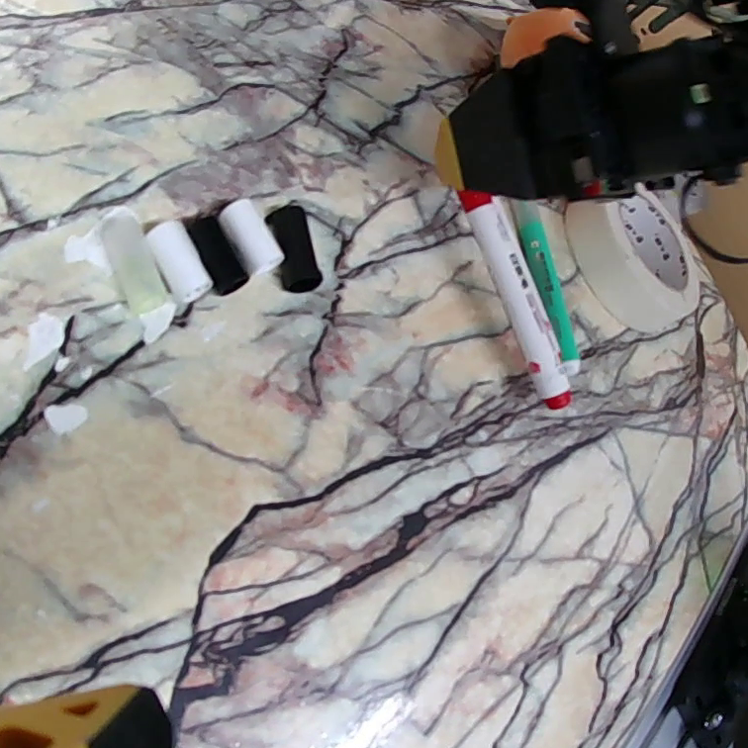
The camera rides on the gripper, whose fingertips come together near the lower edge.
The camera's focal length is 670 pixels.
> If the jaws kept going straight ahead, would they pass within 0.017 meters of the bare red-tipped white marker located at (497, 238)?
Nope.
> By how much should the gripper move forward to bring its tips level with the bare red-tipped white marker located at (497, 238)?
264 millimeters.
